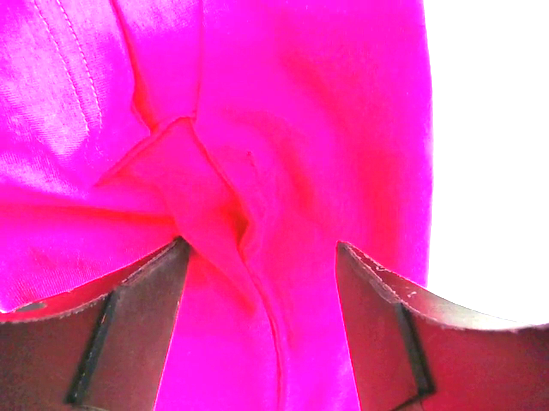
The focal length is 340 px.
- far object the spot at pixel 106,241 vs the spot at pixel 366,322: the spot at pixel 106,241
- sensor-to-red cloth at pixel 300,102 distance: 0.133 m
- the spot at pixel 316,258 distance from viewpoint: 0.161 m
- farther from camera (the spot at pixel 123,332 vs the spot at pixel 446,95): the spot at pixel 446,95
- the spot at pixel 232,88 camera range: 0.122 m
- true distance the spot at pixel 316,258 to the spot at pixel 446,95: 0.096 m
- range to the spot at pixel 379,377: 0.088 m
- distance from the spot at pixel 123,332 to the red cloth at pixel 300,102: 0.100 m
